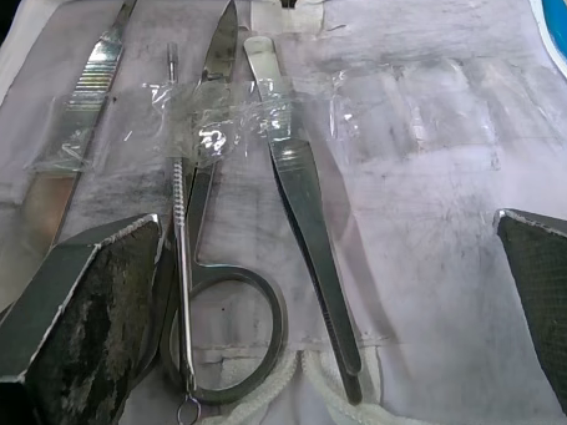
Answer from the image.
Q1. Guess how far the pack @ [381, 202] is from the lens.
A1. 10.4 centimeters.

Q2. Guess how far the point at [11, 65] is from the lens.
A2. 14.8 centimeters.

Q3. Guess how far the point at [320, 299] is from the lens.
A3. 9.1 centimeters.

